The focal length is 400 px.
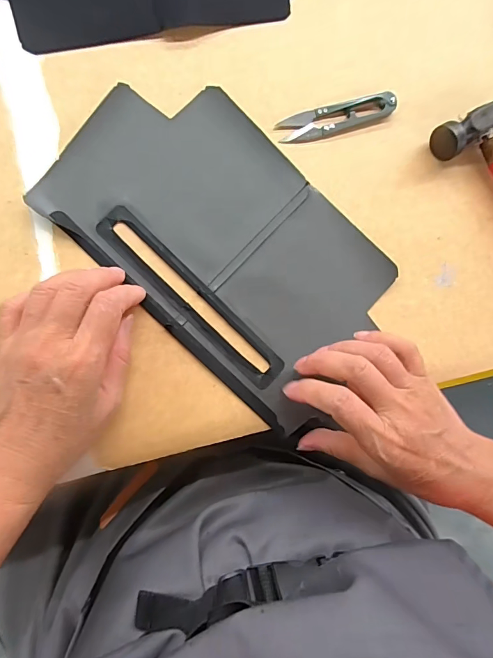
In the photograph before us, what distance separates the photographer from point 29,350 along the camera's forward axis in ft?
0.76

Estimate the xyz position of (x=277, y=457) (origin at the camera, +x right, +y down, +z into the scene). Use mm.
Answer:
(29, 119, 367)

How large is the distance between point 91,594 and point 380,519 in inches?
9.57

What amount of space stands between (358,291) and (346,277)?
0.051 ft

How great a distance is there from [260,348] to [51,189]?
0.633ft

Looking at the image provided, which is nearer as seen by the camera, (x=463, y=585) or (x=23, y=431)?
(x=463, y=585)

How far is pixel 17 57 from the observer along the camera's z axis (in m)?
0.29

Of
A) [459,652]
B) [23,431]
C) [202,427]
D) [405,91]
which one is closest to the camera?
[459,652]

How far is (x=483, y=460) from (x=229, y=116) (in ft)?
1.03

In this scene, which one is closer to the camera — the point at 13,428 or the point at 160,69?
the point at 13,428

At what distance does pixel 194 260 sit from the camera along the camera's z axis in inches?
11.96

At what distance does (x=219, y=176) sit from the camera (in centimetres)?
30.9

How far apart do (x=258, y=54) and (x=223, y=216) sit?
0.457 ft

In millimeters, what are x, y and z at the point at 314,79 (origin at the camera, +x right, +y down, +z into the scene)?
(56, -207, 327)

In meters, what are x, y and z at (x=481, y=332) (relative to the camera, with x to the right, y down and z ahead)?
(0.199, 0.003, 0.336)

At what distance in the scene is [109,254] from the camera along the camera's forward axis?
29.6 cm

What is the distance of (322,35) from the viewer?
330 mm

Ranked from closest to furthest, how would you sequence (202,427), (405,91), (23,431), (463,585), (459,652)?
(459,652) < (463,585) < (23,431) < (202,427) < (405,91)

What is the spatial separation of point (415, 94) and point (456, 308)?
187 mm

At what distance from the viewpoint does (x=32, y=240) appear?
0.948ft

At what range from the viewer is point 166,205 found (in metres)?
0.30

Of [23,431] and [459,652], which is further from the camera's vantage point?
[23,431]

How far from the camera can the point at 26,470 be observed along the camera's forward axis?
23.3 centimetres
